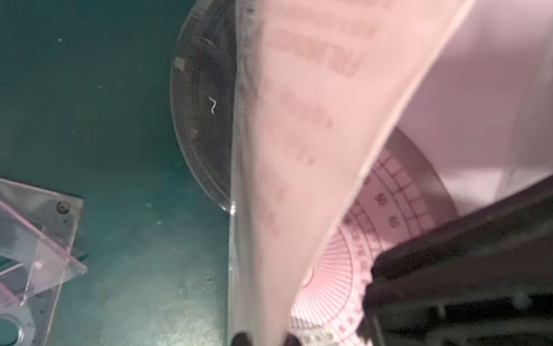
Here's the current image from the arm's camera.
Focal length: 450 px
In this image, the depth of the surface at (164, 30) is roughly 0.148 m.
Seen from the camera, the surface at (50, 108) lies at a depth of 0.147 m.
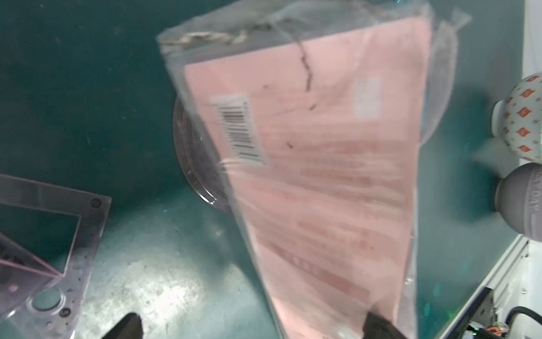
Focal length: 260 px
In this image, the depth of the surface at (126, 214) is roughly 0.122 m.
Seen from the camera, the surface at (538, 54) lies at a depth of 0.467 m.
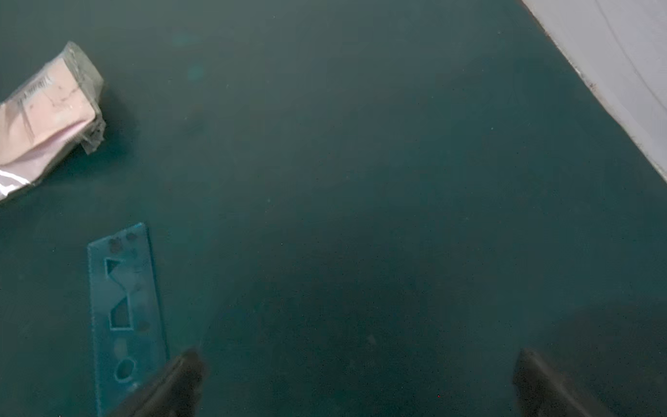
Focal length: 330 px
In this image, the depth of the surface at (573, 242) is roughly 0.191 m.
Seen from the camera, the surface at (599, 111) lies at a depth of 0.240 m.
